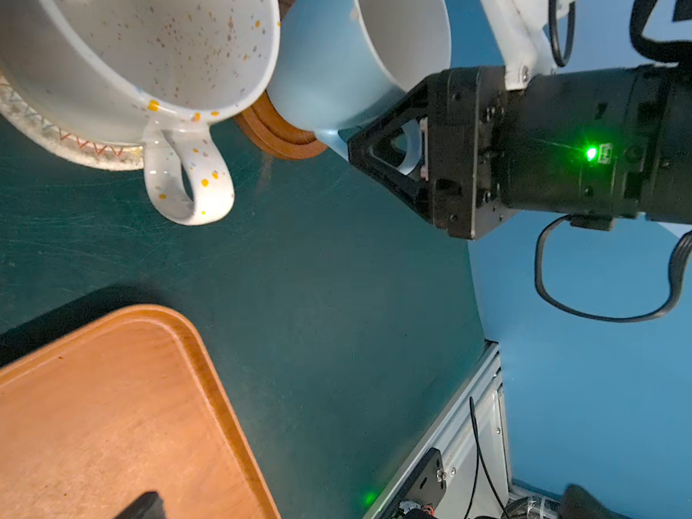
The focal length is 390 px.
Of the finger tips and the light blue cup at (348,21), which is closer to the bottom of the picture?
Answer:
The finger tips are nearer the bottom of the picture than the light blue cup at (348,21).
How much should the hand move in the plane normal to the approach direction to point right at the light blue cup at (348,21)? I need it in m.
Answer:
Move the gripper 0.004m to the left and 0.107m up.
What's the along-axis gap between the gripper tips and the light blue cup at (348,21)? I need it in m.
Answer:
Something like 0.160m.
